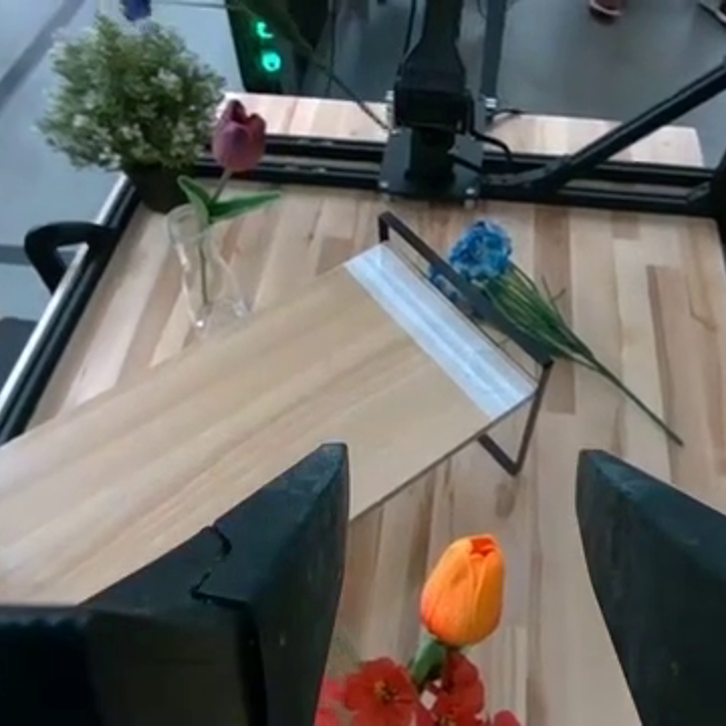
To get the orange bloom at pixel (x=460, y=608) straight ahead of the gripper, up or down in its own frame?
down

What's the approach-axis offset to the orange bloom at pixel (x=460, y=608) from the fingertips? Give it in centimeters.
13.5

